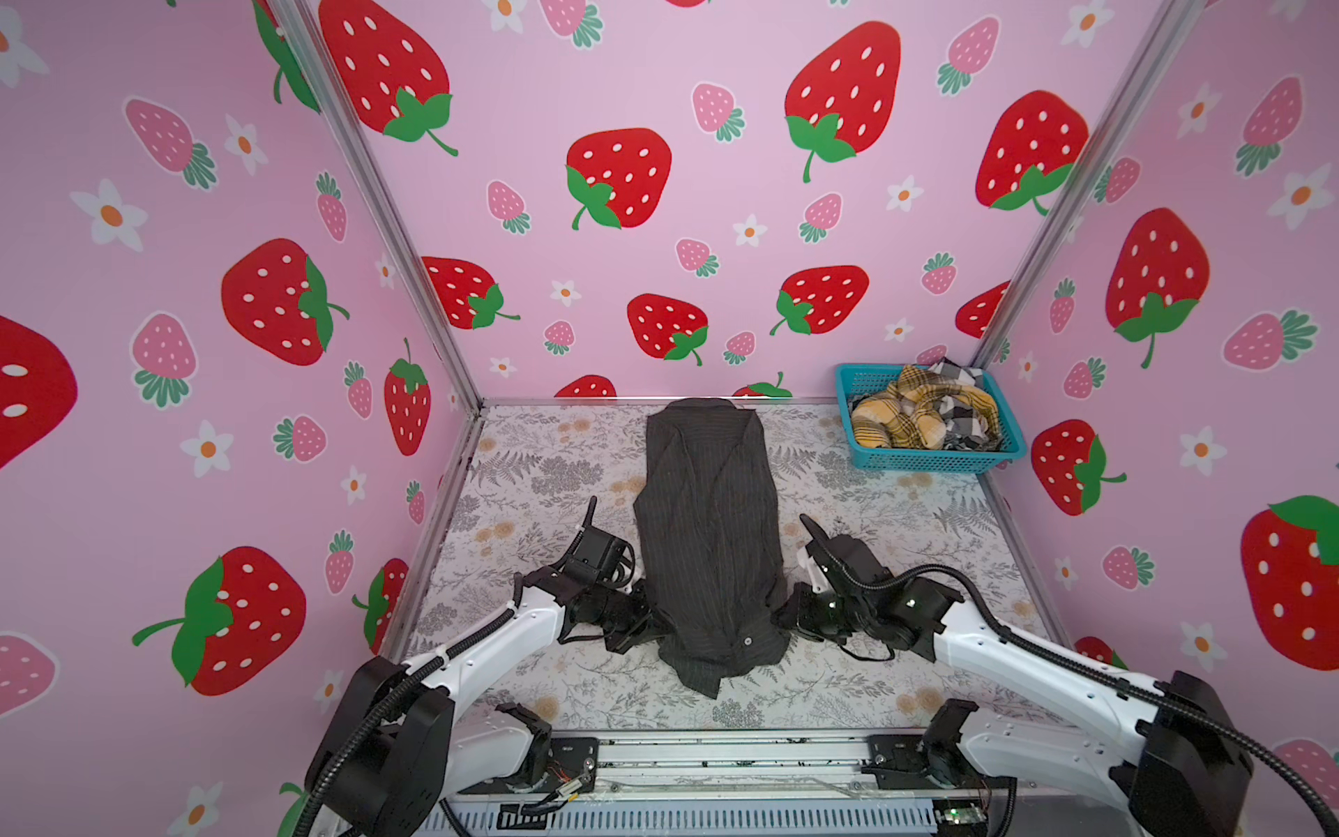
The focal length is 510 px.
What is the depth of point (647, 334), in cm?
113.1
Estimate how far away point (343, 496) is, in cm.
81.8
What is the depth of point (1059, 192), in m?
0.89
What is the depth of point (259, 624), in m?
0.65
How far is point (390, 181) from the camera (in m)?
0.88
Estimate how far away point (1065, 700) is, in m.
0.47
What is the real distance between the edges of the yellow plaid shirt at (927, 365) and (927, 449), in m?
0.23
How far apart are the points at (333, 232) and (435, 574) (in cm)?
60.4
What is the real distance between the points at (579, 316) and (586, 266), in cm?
12.1
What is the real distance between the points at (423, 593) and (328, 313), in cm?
50.4
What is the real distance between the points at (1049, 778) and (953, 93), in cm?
93.3
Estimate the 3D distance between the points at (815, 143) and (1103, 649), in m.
0.95
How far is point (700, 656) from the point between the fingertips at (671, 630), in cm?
7.6
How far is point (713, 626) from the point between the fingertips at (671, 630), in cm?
8.9
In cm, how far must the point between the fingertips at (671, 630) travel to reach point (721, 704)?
14.0
